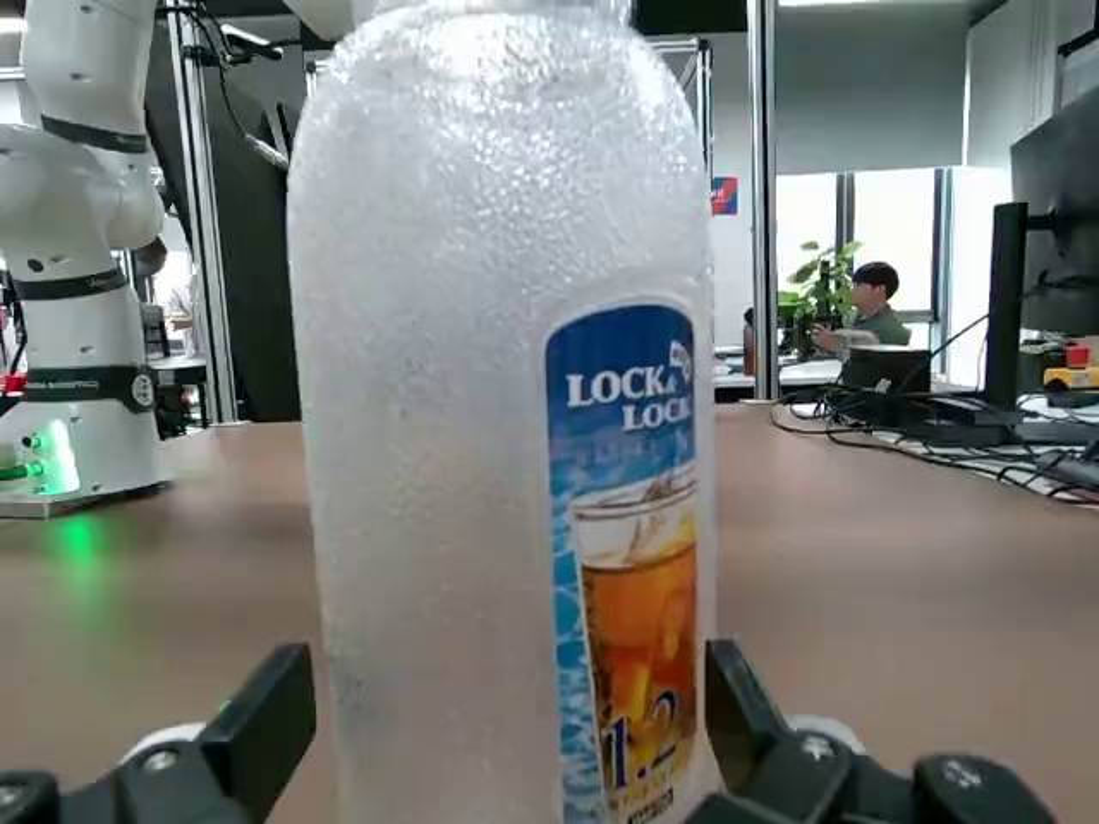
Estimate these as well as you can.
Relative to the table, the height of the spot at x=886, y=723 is 0.000 m.
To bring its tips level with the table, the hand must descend 0.098 m.
